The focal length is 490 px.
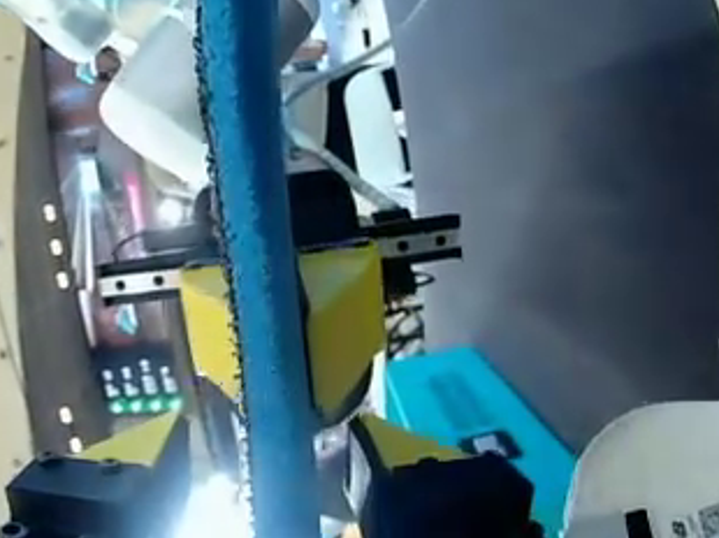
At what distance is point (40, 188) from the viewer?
17.624ft

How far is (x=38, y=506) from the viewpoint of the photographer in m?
0.063

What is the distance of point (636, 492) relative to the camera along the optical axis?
10.1cm

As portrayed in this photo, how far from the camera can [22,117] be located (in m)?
4.854

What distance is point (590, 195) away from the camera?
0.356m

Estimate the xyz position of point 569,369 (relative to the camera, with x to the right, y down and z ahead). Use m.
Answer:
(0.197, 0.095, 0.422)

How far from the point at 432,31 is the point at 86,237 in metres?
6.308

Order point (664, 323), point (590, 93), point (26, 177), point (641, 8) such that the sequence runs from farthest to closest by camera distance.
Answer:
point (26, 177)
point (590, 93)
point (664, 323)
point (641, 8)

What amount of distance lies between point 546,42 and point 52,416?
695.0 centimetres

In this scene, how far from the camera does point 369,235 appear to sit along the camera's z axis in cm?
17.7

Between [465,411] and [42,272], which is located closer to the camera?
[465,411]

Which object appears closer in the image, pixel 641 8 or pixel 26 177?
pixel 641 8

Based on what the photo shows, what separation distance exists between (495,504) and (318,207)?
13.6 cm

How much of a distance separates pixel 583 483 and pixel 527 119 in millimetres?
392

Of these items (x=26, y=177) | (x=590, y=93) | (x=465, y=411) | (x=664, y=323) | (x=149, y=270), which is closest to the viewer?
(x=149, y=270)

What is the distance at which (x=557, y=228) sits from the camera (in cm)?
41.8

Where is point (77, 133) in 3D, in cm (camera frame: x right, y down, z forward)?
(-361.7, -174.6, 542.9)

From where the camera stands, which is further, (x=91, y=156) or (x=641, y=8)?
(x=91, y=156)

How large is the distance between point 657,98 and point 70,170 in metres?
6.684

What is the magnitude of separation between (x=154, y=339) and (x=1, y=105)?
3701 mm

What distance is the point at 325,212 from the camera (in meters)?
0.187

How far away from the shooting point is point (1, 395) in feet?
15.278

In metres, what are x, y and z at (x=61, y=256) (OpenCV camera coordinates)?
(-3.933, -0.115, 5.668)
